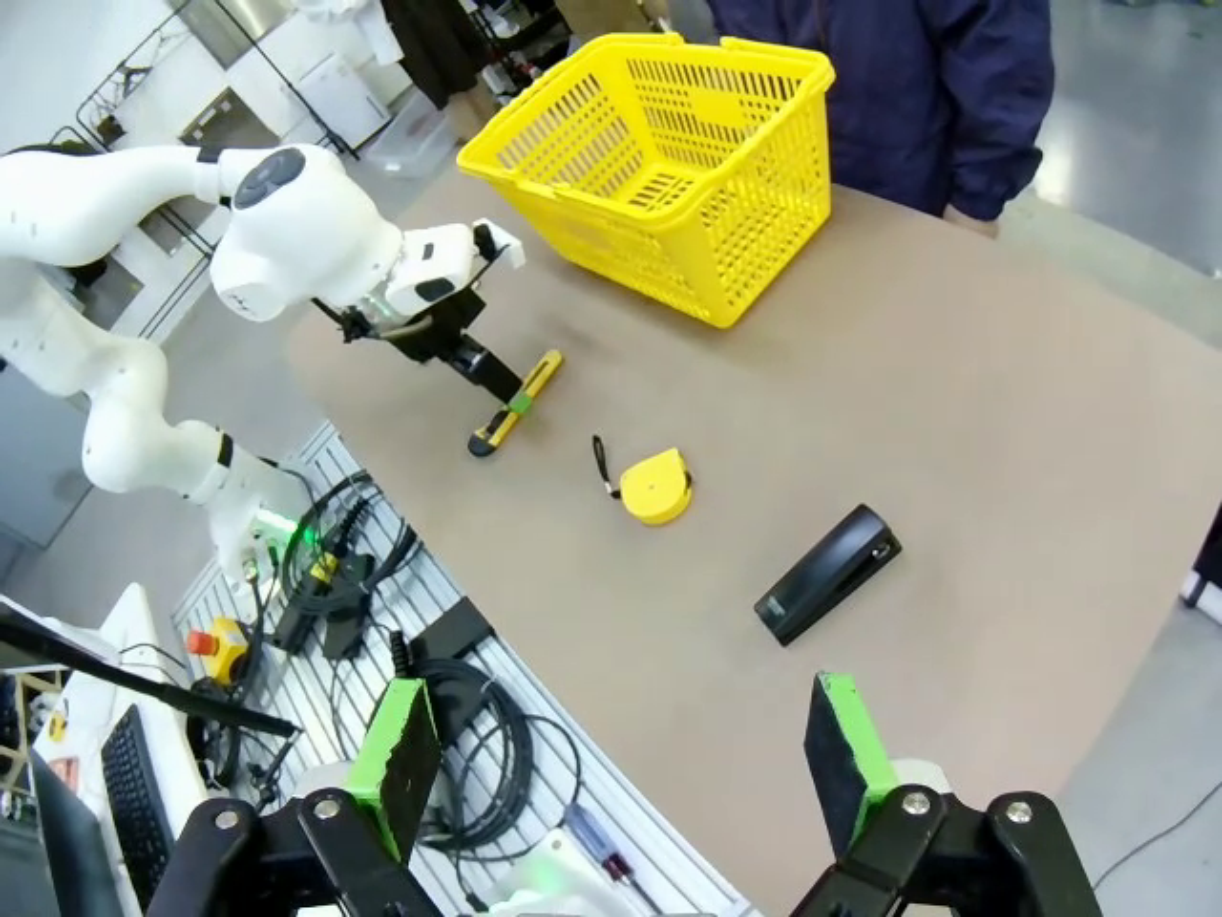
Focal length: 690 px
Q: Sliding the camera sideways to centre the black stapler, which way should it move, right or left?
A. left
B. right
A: B. right
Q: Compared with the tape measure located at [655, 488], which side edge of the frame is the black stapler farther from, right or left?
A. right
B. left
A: B. left
